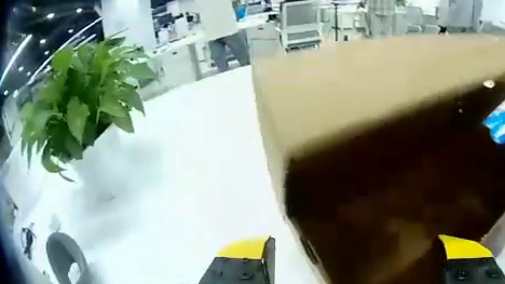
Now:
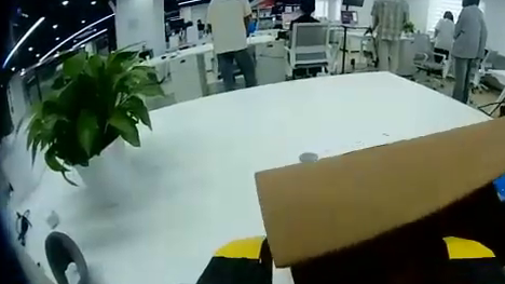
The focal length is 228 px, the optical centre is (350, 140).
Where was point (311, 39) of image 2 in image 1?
[302, 18]
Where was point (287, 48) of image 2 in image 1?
[278, 29]
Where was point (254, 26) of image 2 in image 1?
[243, 12]
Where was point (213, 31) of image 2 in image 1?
[202, 20]
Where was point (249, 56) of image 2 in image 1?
[241, 41]
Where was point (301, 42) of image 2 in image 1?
[292, 22]
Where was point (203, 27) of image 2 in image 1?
[192, 18]
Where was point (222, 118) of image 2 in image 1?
[217, 99]
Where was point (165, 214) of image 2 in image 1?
[163, 200]
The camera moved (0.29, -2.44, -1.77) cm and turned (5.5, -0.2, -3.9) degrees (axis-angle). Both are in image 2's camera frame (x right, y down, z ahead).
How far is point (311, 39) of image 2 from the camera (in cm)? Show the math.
Match in image 1: (302, 18)
Lens distortion: too large to triangulate
Estimated depth ≈ 248.4 cm
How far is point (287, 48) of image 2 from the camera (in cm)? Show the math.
Match in image 1: (278, 29)
Lens distortion: too large to triangulate
Estimated depth ≈ 262.6 cm
